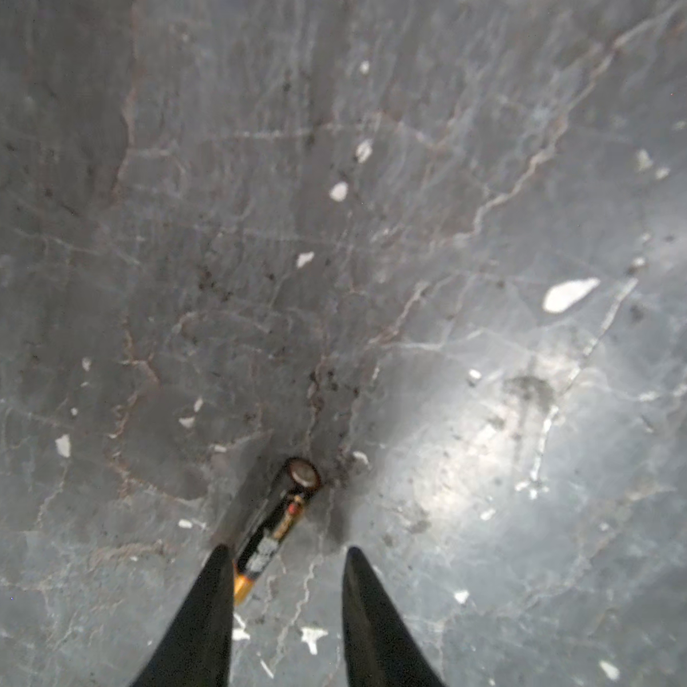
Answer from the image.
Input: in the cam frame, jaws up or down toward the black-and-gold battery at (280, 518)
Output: up
